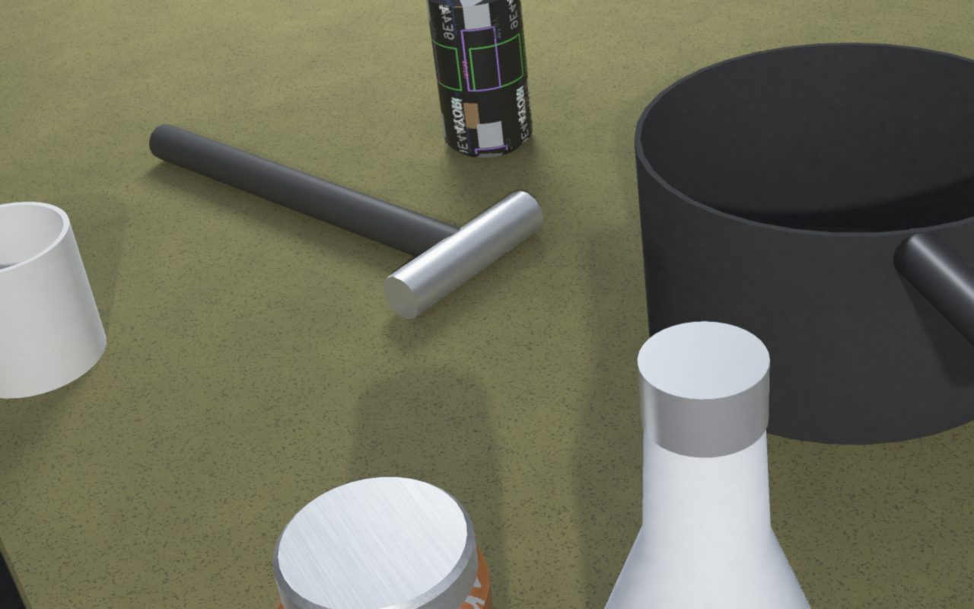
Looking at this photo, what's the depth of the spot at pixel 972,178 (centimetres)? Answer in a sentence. From the viewpoint of this photo, the spot at pixel 972,178 is 71.7 cm away.
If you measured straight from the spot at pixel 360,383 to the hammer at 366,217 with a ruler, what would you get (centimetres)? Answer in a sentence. The Euclidean distance from the spot at pixel 360,383 to the hammer at 366,217 measures 14.0 cm.
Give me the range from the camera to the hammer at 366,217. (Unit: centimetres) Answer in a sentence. In camera coordinates, the hammer at 366,217 has a depth of 81.3 cm.
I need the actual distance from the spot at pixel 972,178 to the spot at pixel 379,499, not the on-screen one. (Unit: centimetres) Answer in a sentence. The spot at pixel 972,178 and the spot at pixel 379,499 are 43.6 cm apart.
